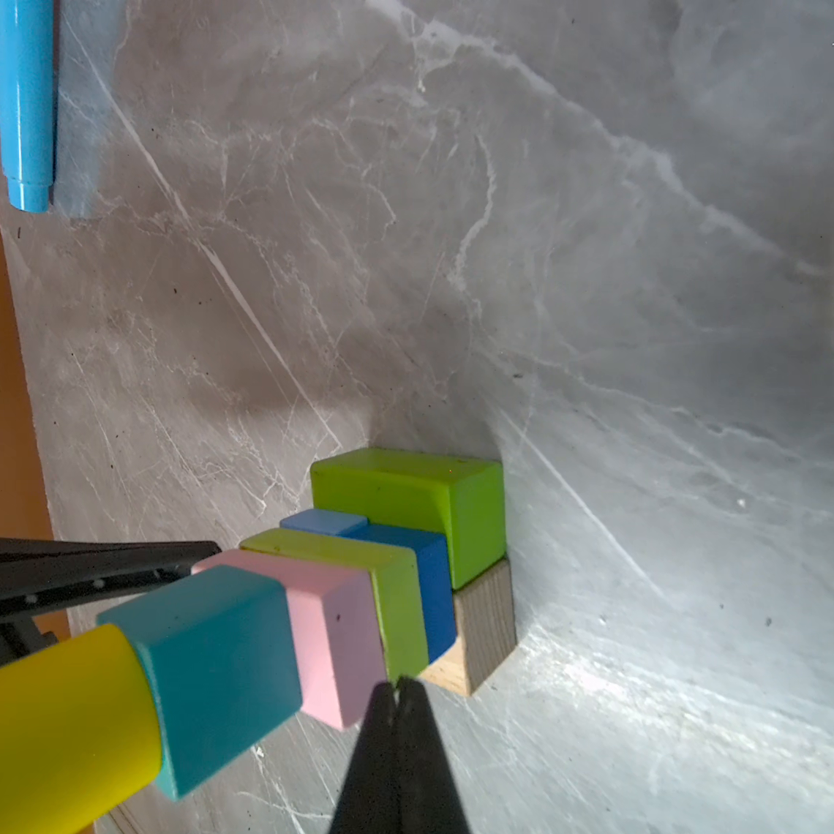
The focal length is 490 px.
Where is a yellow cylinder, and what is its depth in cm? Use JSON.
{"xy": [41, 739], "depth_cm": 8.1}
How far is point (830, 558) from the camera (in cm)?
10.7
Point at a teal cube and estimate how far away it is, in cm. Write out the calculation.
Location: (206, 632)
Edges: (154, 698), (293, 648)
Size in pixels = √((293 − 154)² + (698 − 648)²) = 148 px
Real size ≈ 2.9 cm
Distance from the camera = focal length × real size ÷ size in pixels = 490 × 2.9 ÷ 148 = 9.6 cm
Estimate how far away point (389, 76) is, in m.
0.164
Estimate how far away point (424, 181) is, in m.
0.161
